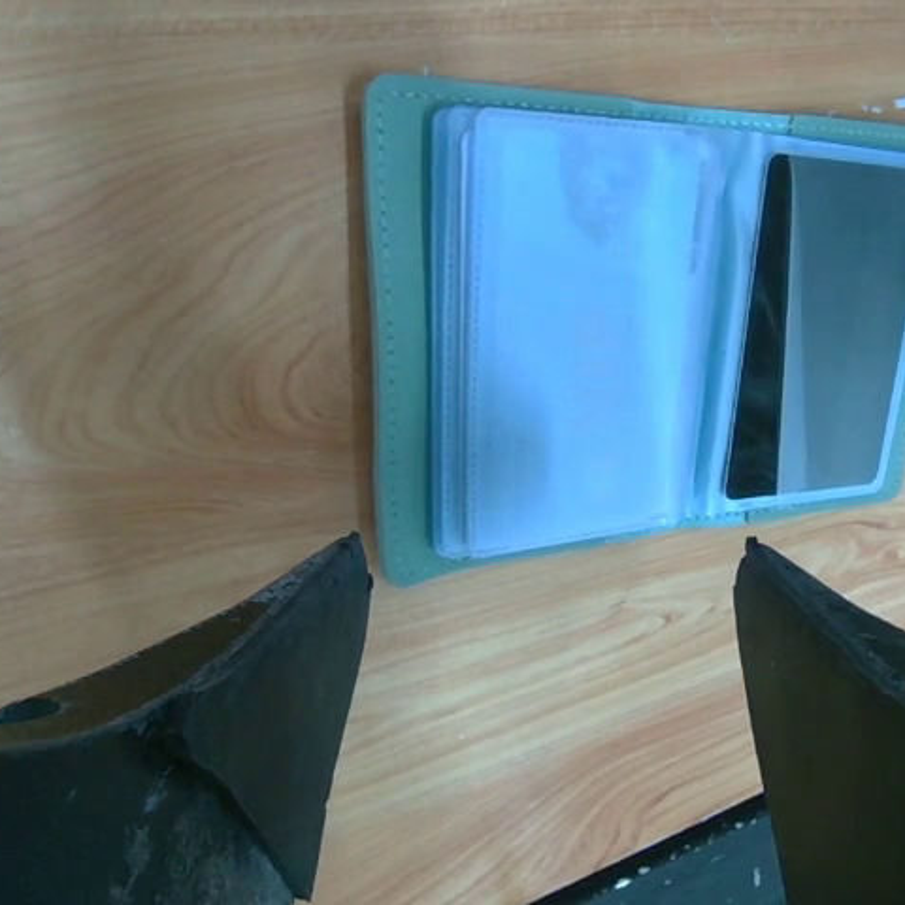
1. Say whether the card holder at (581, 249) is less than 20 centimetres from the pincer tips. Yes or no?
yes
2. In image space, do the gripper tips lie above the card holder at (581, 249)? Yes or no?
no
